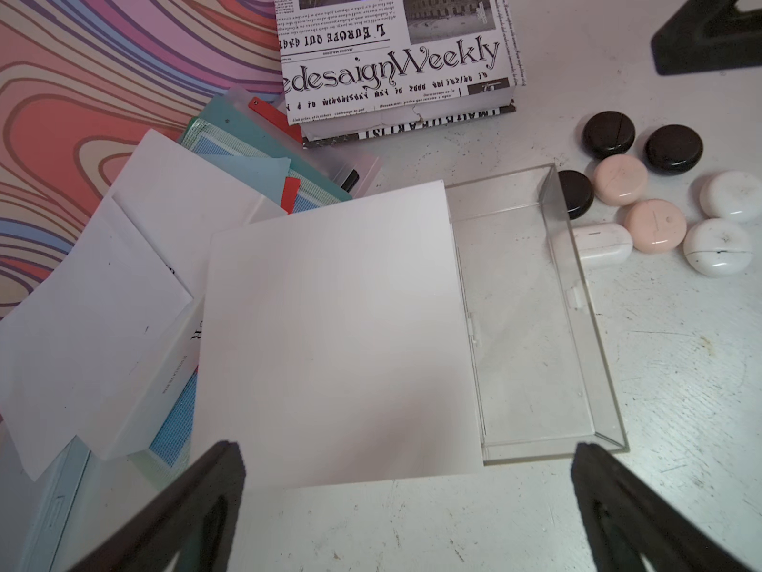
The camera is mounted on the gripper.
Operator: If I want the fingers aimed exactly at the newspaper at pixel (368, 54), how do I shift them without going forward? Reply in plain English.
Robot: Go 5.6 centimeters to the left and 13.5 centimeters up.
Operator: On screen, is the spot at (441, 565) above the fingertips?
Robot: Nope.
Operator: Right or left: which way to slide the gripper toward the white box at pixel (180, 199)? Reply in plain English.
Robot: left
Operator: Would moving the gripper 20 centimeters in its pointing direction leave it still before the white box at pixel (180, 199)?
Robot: yep
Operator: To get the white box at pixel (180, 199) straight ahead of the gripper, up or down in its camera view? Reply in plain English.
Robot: Should be up.
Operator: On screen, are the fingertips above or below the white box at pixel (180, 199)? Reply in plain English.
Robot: The fingertips appear below the white box at pixel (180, 199) in the picture.
